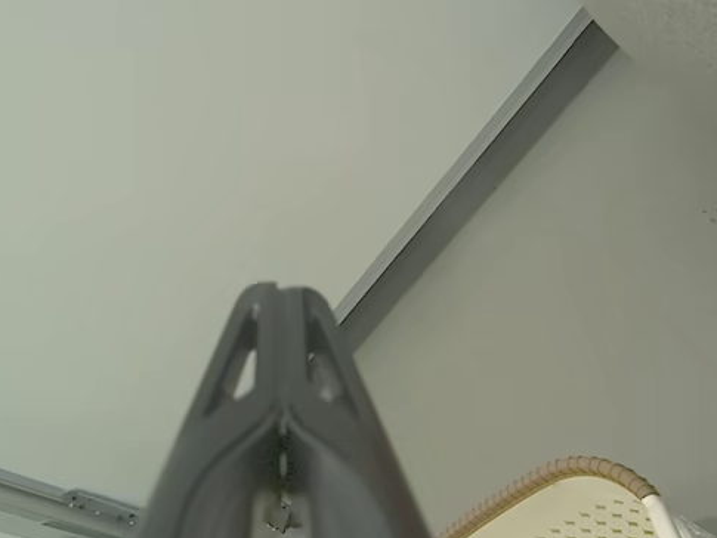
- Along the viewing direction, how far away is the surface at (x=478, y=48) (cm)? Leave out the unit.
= 77.2
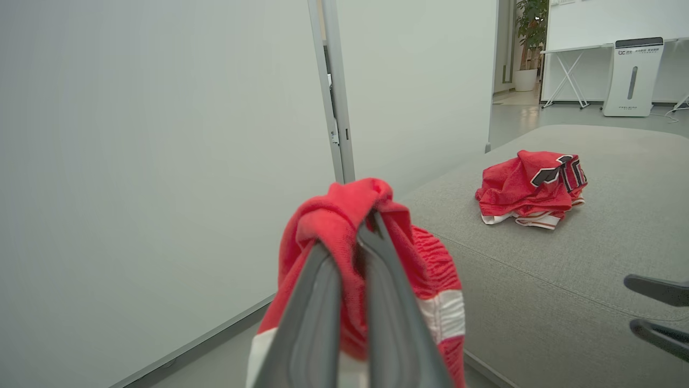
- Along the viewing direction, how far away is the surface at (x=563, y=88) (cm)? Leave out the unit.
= 290.8
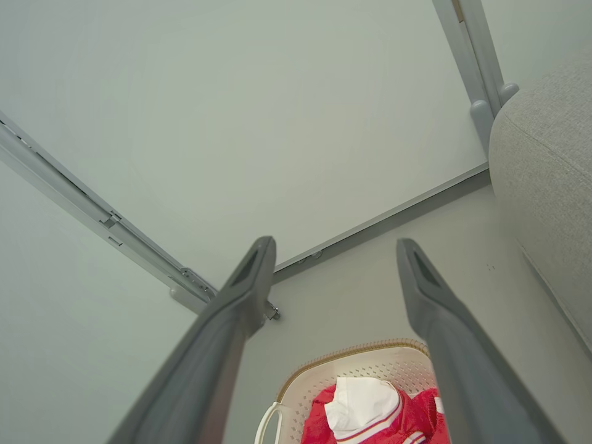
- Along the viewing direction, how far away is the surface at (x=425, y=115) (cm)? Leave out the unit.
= 66.3
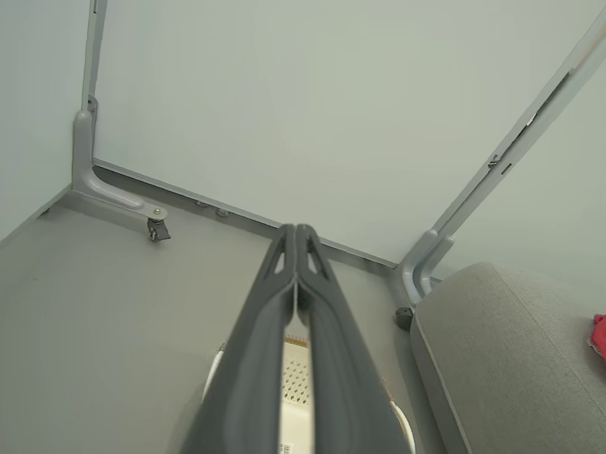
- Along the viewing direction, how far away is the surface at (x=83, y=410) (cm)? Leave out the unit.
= 43.2
